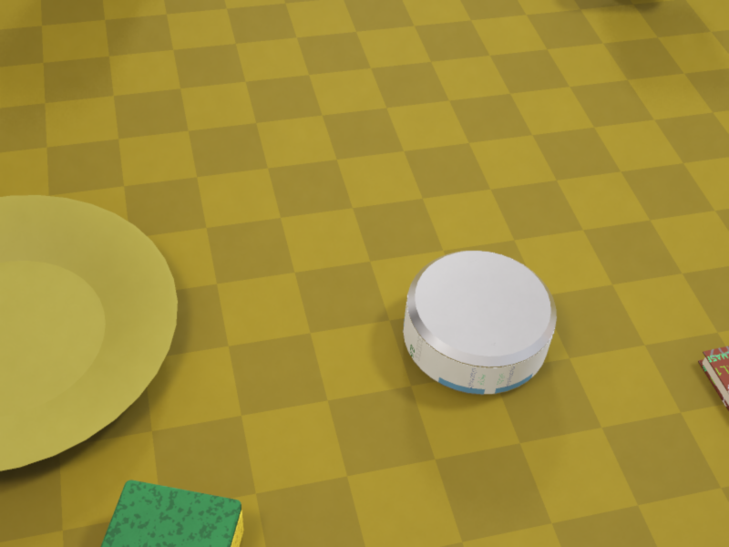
Measured point to point, the can at (478, 322) and the point at (230, 526) are 18cm apart.
The camera sees the can at (478, 322) at a depth of 53cm.
Looking through the camera, the point at (622, 506) is about 50cm away.
